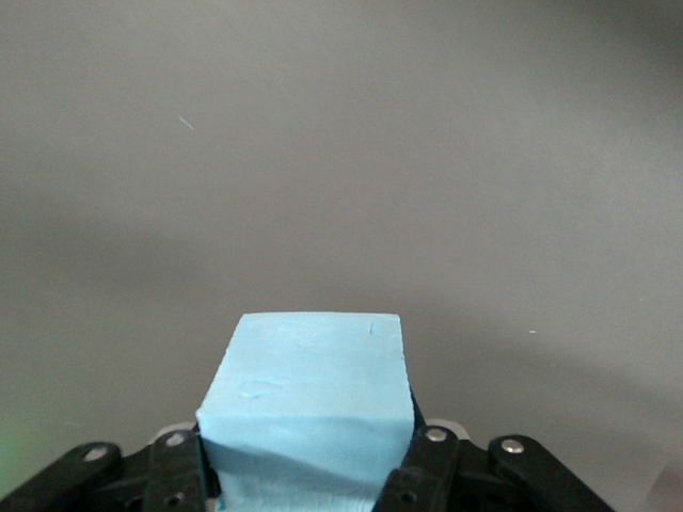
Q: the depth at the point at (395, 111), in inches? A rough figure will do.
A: 16 inches
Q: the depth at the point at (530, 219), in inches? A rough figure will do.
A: 17 inches
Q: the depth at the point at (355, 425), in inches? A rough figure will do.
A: 4 inches
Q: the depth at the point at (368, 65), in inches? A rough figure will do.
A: 15 inches
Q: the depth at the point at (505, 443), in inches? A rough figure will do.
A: 4 inches
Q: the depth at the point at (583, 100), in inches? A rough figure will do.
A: 16 inches
